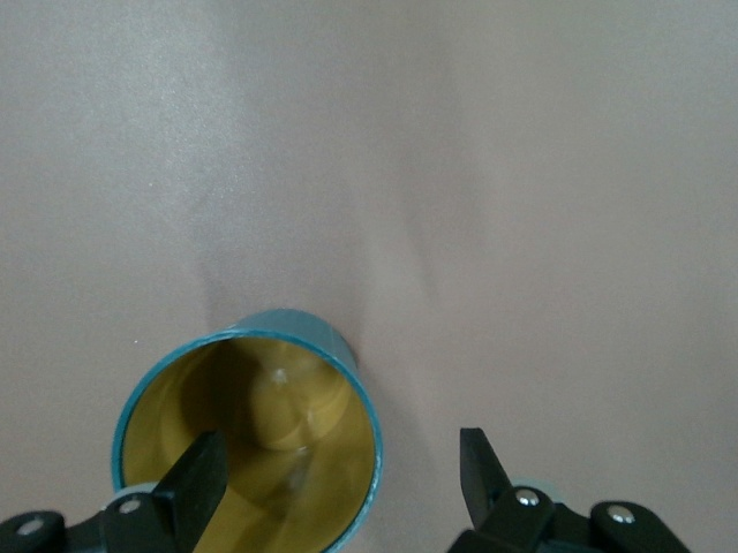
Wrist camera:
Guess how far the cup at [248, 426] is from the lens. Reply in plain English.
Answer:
Estimated at 0.22m.
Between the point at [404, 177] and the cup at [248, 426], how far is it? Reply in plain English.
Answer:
Approximately 0.15m.
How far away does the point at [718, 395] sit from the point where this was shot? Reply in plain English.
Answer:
About 0.25m.
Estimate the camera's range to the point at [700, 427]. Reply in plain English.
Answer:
Close to 0.25m.
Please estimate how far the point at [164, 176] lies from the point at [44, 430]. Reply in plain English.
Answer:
Just about 0.13m.
